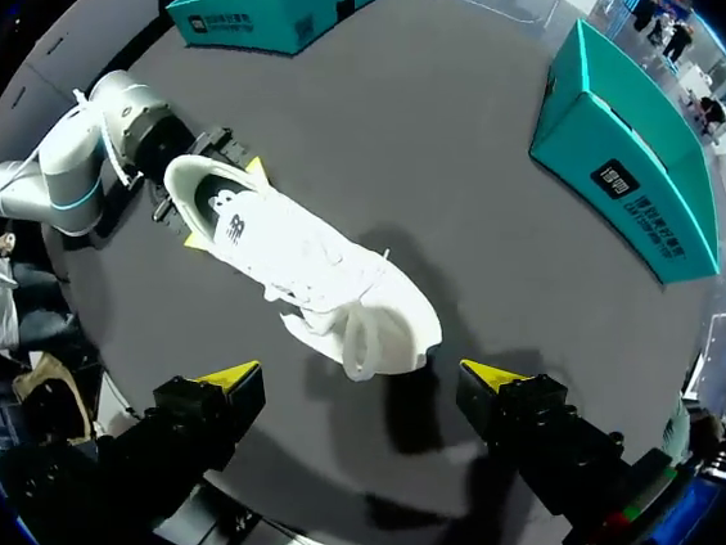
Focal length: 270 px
the surface at column 384, row 104 camera depth: 12 in
the surface at column 537, row 73 depth: 12 in
depth reading for the surface at column 437, row 303: 11 in
which nearer the surface at column 271, row 250 or the surface at column 252, row 357: The surface at column 271, row 250
the surface at column 292, row 248 depth value: 8 in
Euclidean distance the surface at column 292, row 248 to the surface at column 437, row 303: 6 in
the surface at column 130, row 268 range from camera: 12 in
